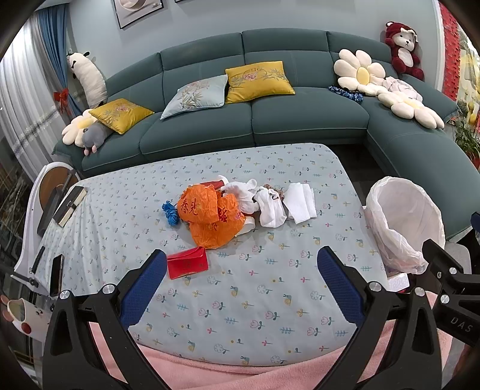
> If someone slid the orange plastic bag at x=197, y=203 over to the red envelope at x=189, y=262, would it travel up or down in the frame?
down
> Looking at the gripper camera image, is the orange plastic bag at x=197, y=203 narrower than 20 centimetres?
yes
